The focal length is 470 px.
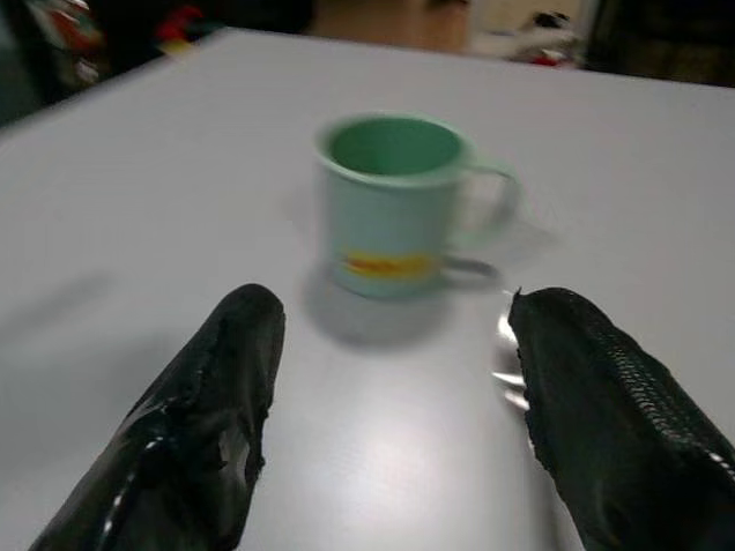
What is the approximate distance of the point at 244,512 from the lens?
0.251ft

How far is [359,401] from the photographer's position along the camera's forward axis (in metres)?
0.217

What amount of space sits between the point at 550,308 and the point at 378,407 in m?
0.144

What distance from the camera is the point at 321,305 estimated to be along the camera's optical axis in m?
0.261

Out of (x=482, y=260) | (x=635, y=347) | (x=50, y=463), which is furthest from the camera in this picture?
(x=482, y=260)

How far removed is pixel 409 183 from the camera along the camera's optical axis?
0.209m

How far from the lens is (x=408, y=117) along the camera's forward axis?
0.258 metres

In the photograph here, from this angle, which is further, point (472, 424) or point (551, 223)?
point (551, 223)

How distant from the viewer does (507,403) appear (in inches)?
8.57

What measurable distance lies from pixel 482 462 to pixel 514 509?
0.070 feet

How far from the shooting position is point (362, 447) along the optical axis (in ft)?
0.656

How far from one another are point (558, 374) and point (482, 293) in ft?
0.637

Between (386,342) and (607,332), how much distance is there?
17.4 cm

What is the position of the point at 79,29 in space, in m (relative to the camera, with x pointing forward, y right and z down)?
(1.227, -0.768, -0.656)

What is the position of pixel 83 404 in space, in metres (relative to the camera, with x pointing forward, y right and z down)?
(0.211, -0.129, 0.059)

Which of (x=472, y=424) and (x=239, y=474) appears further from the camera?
(x=472, y=424)

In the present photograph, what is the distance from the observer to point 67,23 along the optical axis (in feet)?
3.985

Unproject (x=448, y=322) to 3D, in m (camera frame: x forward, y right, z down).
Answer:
(0.254, 0.044, 0.026)

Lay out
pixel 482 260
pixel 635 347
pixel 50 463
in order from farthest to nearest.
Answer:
1. pixel 482 260
2. pixel 50 463
3. pixel 635 347

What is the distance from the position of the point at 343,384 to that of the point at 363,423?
23mm

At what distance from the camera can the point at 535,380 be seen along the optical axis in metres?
0.090

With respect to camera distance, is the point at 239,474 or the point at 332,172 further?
the point at 332,172

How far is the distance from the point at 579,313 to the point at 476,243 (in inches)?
8.89
